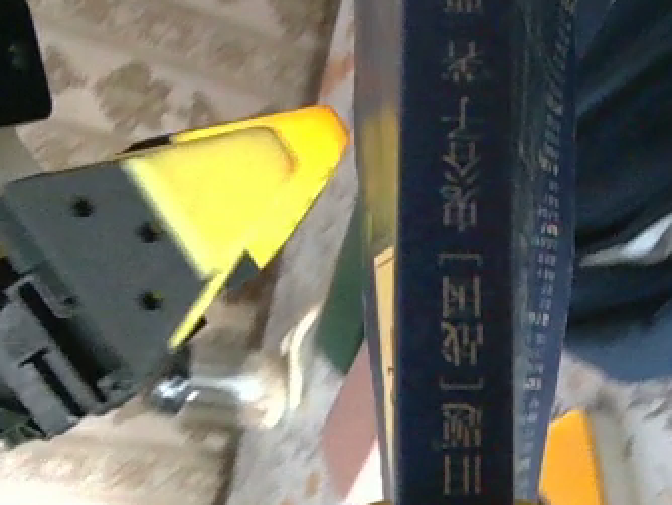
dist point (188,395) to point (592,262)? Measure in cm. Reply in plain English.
I get 44.6 centimetres.
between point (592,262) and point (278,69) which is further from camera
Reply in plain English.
Point (278,69), by depth.
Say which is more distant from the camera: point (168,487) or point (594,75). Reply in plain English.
Point (168,487) is more distant.
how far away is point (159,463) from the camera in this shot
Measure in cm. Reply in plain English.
It's 80.4 centimetres away.
